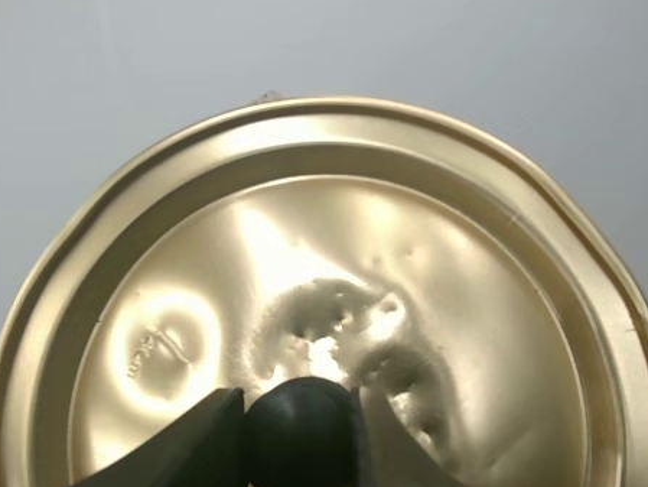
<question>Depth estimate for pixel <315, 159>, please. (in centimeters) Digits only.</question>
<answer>14.8</answer>
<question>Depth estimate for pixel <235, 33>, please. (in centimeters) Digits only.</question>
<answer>40.1</answer>
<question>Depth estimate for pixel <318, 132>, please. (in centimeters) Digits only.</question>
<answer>14.5</answer>
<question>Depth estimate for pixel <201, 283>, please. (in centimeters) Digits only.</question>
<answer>14.9</answer>
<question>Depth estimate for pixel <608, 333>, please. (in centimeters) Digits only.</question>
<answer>12.7</answer>
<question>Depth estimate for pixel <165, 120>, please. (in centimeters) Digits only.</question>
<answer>40.6</answer>
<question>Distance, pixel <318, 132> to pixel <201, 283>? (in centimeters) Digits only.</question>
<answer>5.0</answer>
